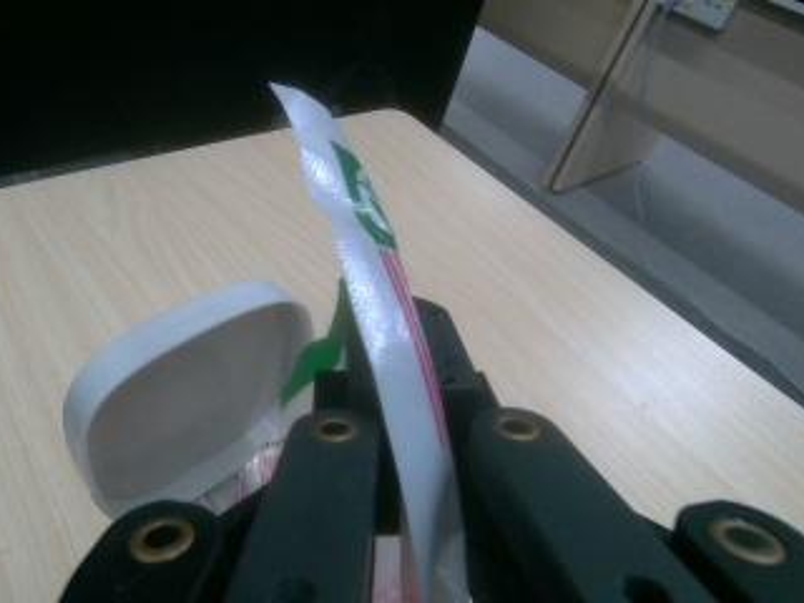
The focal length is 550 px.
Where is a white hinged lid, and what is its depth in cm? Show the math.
Location: (187, 388)
Edge pixels: (73, 459), (306, 342)
Apparent size = sqrt((306 - 73)^2 + (459 - 342)^2) = 261 px
Real size: about 7.4 cm
Depth = focal length * real size / apparent size = 550 * 7.4 / 261 = 15.6 cm
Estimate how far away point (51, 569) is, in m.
0.252
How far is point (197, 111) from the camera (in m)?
0.940
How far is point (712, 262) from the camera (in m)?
1.637
